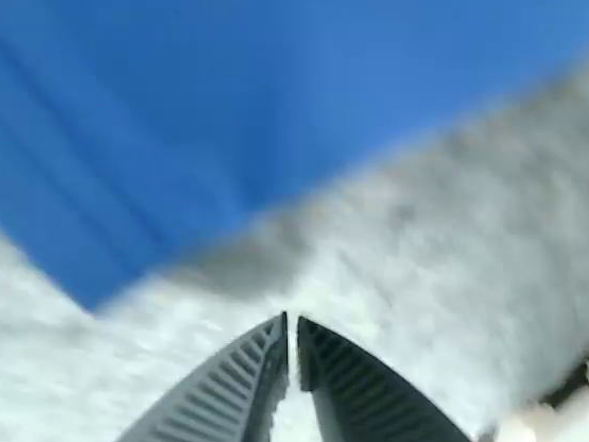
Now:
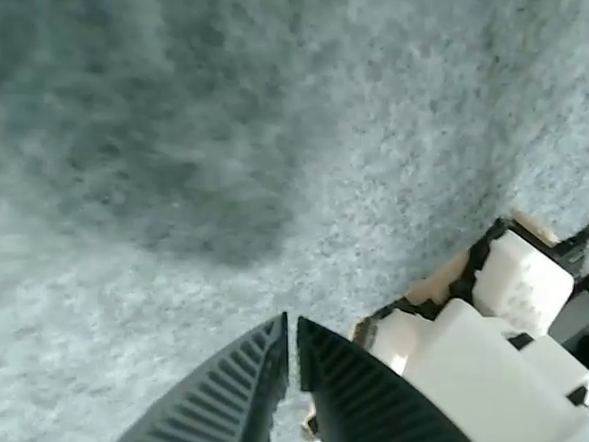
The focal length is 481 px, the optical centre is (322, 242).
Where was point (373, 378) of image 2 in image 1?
on the gripper
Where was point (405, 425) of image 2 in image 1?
on the gripper
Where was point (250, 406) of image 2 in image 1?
on the gripper
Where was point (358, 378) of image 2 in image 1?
on the gripper
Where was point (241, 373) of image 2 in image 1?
on the gripper
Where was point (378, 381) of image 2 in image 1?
on the gripper
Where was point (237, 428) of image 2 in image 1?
on the gripper
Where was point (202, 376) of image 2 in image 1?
on the gripper
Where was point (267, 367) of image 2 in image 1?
on the gripper
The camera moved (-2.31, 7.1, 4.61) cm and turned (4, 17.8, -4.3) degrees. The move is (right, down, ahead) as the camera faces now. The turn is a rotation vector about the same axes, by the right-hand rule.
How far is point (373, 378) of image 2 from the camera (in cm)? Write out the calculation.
Match in image 1: it moves with the camera, so can't triangulate
Depth by eye ≈ 10.6 cm
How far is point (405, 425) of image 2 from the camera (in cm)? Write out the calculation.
Match in image 1: it moves with the camera, so can't triangulate
Depth by eye ≈ 9.2 cm
